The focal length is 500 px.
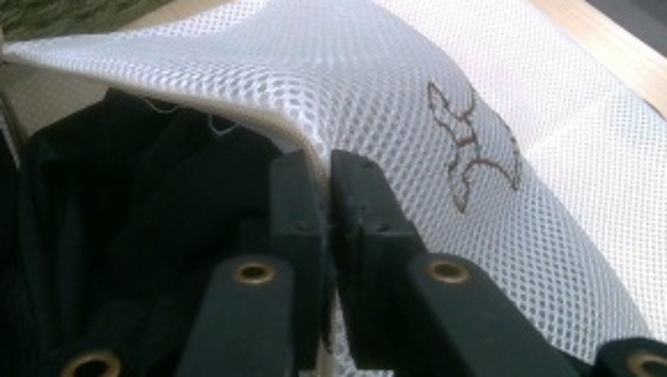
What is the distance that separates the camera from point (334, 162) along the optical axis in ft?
0.373

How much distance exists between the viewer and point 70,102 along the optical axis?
21.1 centimetres

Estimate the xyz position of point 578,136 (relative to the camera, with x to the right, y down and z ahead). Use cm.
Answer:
(15.0, -3.3, 32.8)

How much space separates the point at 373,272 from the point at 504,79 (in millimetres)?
288

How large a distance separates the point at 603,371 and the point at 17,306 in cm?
22.6

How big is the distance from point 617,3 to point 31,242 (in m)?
1.410

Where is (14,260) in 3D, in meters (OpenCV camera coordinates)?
(-0.144, 0.033, 0.213)

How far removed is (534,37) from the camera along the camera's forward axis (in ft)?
1.133

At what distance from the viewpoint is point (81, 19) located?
287 millimetres

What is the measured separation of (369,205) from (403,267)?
1.6cm

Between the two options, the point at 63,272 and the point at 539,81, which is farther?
the point at 539,81

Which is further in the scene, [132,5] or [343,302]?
[132,5]

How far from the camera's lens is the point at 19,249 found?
21.1 centimetres

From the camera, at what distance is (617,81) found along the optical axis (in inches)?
13.64

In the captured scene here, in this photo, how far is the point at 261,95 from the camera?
13.7 centimetres

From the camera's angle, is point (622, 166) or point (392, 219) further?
point (622, 166)

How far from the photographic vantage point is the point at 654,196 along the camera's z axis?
12.59 inches
